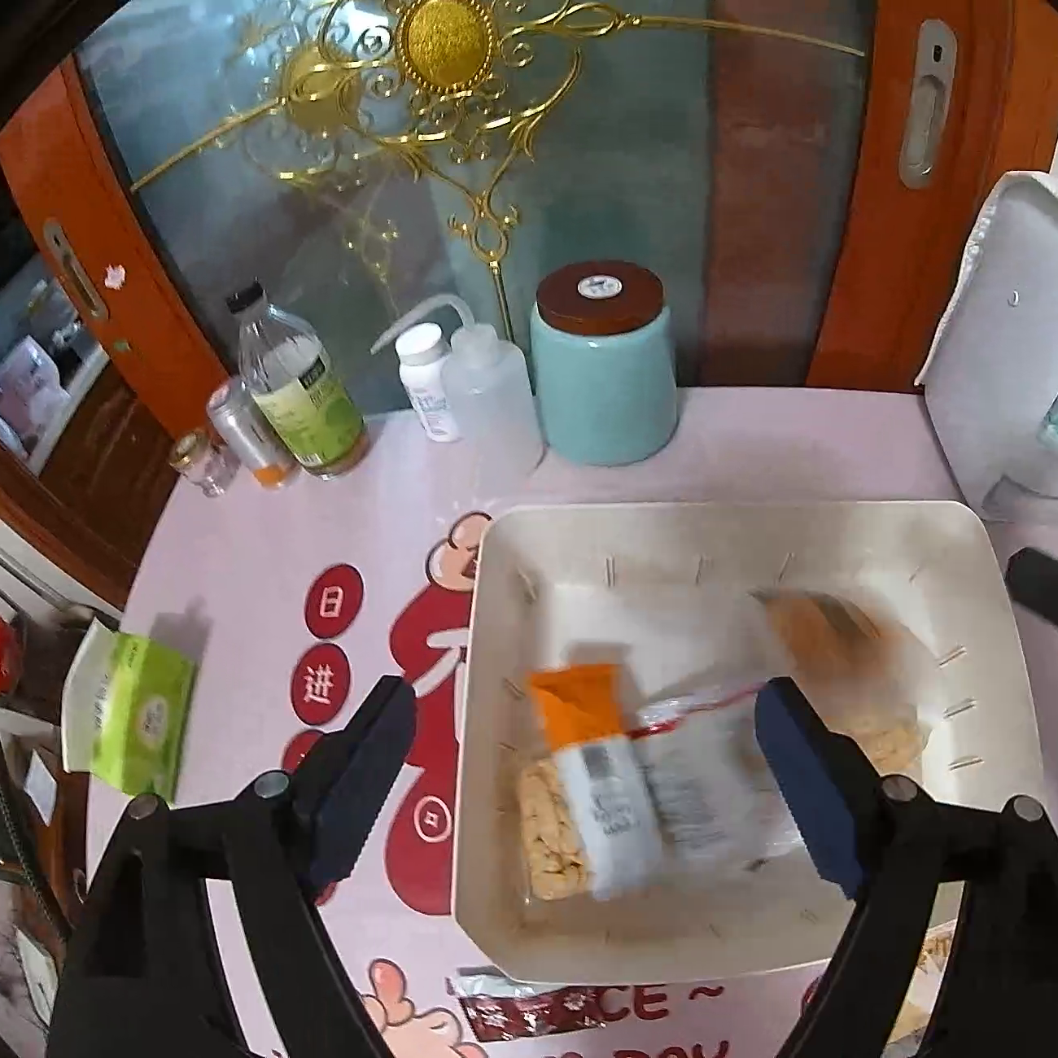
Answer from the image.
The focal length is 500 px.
Length of the straight line joining the orange-and-white packet at (592, 758) and the squeeze bottle at (487, 383)? [millimetres] Format: JSON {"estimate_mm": 242}
How wide do my fingers need to spread to hold the teal jar? [millimetres] Format: JSON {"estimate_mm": 98}
distance from camera to the green-label bottle at (299, 391)? [millimetres] Format: JSON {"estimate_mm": 333}
